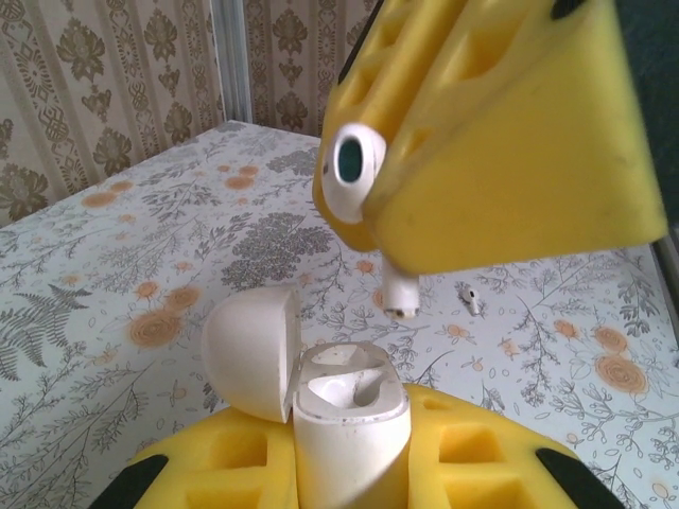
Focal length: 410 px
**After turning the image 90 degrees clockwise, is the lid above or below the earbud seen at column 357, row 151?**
Above

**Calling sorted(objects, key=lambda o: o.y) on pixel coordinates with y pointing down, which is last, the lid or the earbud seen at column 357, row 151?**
The lid

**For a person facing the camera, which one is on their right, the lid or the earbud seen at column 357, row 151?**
The lid

